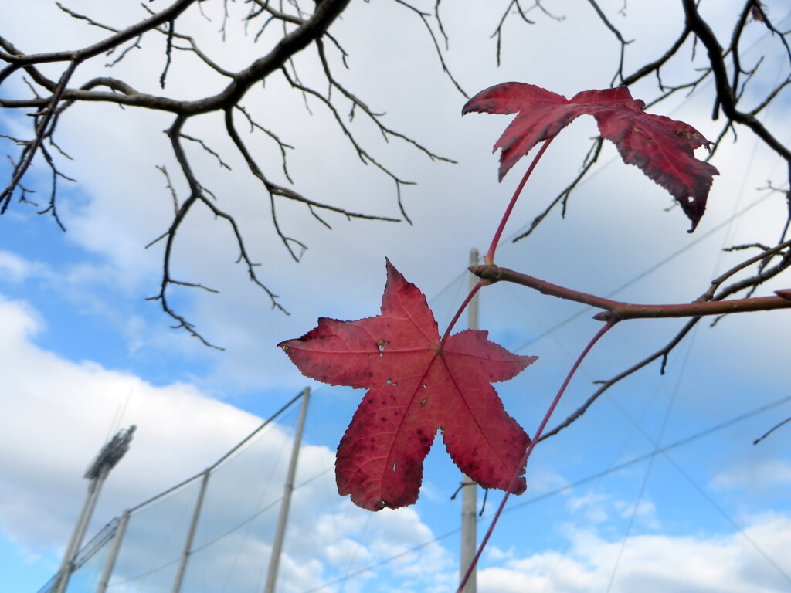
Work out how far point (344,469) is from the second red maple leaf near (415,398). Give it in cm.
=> 4.7 cm
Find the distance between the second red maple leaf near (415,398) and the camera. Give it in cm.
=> 38.0 cm
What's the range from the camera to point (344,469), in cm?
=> 35.9 cm
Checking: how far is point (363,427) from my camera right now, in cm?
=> 36.9 cm
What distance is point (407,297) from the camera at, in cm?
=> 38.9 cm
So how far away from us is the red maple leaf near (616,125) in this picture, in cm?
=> 35.3 cm
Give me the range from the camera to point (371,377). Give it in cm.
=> 37.9 cm
